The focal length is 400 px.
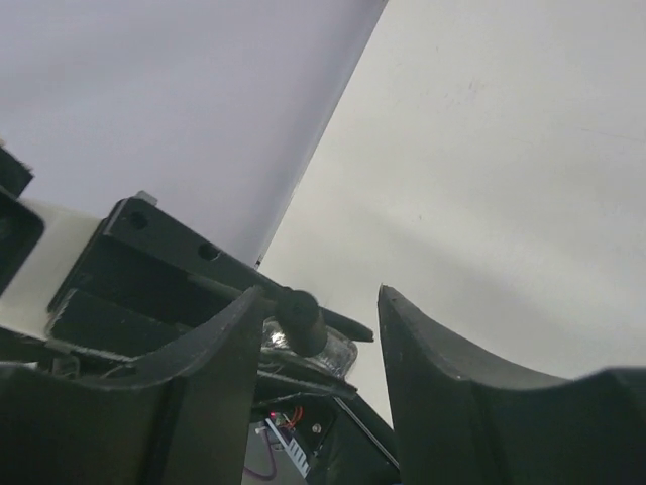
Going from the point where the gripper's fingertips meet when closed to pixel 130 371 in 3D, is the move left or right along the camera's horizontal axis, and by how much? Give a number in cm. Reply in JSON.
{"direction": "left", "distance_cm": 3.5}

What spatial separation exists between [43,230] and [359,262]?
50.5 cm

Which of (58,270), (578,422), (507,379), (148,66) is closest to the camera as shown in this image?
(578,422)

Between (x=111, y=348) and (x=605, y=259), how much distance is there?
1.514ft

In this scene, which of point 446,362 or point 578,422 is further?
point 446,362

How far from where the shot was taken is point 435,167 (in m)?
0.580

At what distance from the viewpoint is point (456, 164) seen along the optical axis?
557 mm

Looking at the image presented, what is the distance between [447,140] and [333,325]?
48.4 centimetres

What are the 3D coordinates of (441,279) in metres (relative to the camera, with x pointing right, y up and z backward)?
(0.159, -0.043, -0.534)

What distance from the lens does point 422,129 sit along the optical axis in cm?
61.1

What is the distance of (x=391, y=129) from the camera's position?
2.146ft

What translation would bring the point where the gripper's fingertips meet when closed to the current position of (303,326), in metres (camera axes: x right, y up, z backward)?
(-0.007, -0.012, 0.000)

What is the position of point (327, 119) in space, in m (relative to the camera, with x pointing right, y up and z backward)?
(0.007, 0.268, -0.825)

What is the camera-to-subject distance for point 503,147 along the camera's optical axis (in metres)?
0.516

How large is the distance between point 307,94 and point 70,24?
406 millimetres

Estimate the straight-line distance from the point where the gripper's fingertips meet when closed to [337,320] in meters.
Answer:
0.024

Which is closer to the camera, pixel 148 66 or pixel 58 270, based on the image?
pixel 58 270

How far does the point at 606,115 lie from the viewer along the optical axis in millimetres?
443

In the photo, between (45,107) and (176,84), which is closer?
(45,107)

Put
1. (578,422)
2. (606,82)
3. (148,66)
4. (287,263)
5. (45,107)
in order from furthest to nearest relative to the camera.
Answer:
(287,263), (148,66), (45,107), (606,82), (578,422)

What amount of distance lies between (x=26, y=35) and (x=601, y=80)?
2.355 ft

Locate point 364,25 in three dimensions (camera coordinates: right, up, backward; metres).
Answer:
(0.083, 0.454, -0.799)

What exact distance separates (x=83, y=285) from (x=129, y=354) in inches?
1.39

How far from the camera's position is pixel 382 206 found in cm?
63.2

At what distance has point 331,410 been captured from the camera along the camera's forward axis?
1.975 feet

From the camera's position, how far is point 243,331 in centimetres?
10.9

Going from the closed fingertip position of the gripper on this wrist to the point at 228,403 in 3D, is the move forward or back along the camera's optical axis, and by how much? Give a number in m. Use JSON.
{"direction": "back", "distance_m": 0.057}
